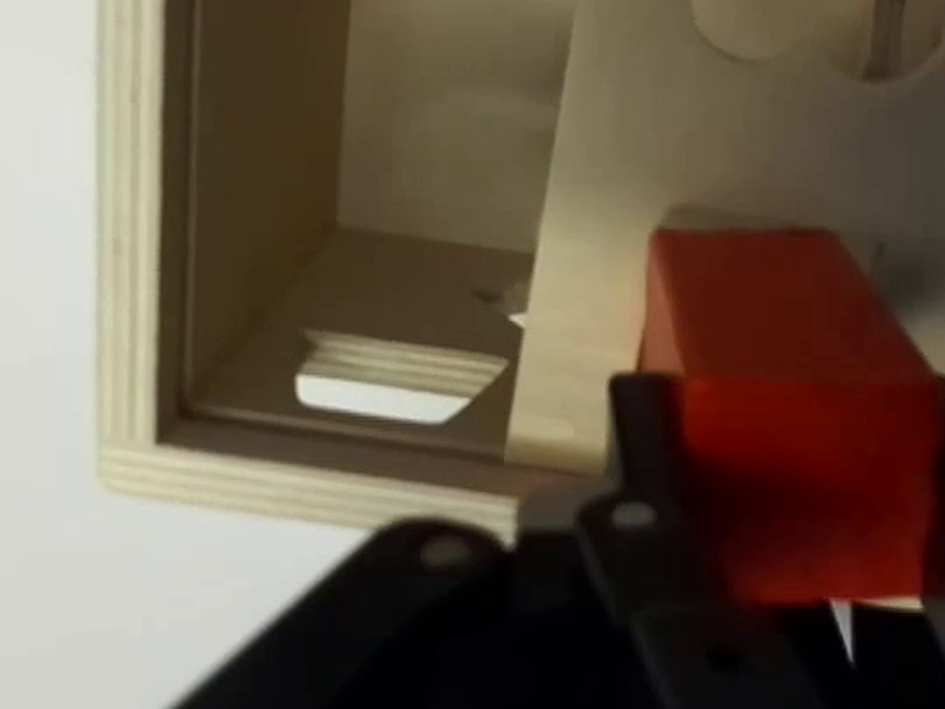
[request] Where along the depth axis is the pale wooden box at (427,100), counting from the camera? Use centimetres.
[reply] 31.8 centimetres
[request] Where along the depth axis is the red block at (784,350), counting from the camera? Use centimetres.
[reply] 15.4 centimetres
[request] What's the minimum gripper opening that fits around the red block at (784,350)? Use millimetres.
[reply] 31 millimetres
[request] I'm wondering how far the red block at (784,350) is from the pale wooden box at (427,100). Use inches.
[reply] 7.2 inches
